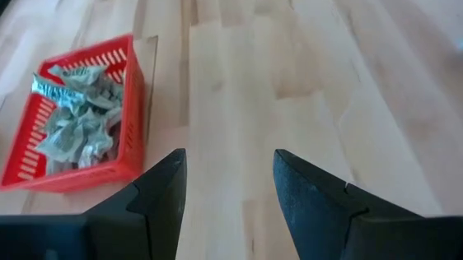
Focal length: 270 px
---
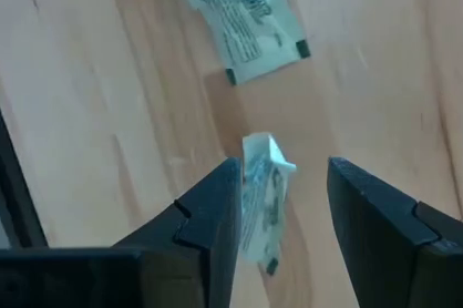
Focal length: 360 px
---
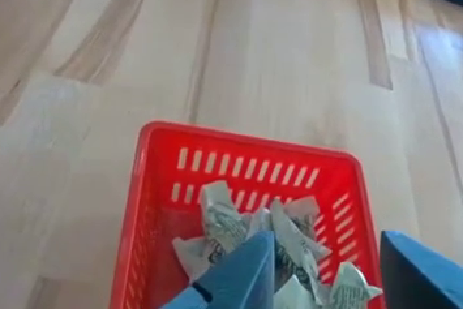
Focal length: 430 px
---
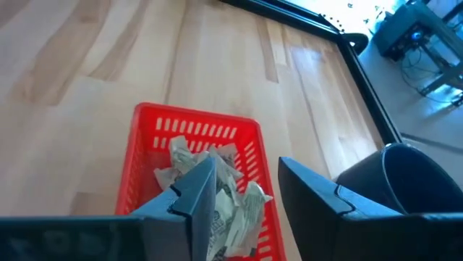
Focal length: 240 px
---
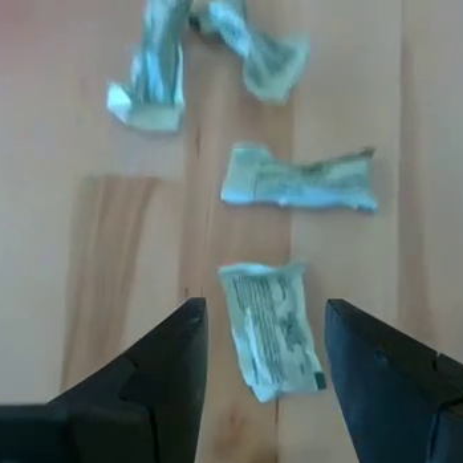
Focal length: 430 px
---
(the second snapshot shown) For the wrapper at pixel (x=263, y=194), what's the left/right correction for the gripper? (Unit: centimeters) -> left by 0.9
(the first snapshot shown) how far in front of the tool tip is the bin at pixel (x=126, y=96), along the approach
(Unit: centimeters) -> 12.5
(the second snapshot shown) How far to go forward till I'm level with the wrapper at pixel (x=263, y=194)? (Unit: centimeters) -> 2.4
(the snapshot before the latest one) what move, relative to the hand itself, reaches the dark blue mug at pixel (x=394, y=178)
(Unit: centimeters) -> right by 17.2; down by 8.6; forward by 12.8
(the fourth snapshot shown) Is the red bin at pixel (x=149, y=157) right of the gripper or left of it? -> left
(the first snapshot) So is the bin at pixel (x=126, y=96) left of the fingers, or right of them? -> left
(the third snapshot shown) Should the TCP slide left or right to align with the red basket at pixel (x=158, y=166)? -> left
